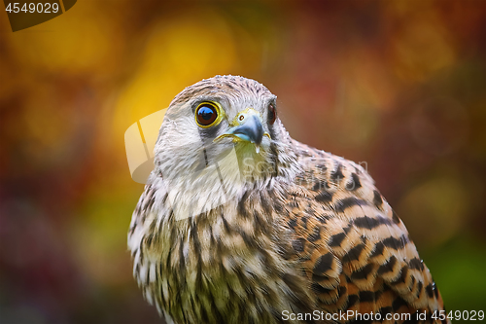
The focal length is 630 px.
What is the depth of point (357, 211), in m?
0.209
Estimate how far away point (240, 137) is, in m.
0.186
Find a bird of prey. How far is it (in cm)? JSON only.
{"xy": [268, 225], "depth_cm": 19.6}
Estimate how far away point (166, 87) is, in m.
0.237
